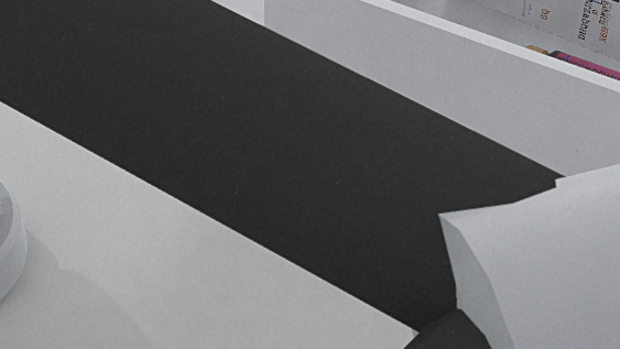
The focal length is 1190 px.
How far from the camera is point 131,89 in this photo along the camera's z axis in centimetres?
40.2

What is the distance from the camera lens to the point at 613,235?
36.1cm

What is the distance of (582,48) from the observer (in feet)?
2.937

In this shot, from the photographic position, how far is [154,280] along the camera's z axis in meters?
0.727

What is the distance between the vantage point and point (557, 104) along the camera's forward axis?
2.308ft

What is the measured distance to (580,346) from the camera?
347 millimetres

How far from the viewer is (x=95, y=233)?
75.4cm

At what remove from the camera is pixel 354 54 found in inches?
30.22
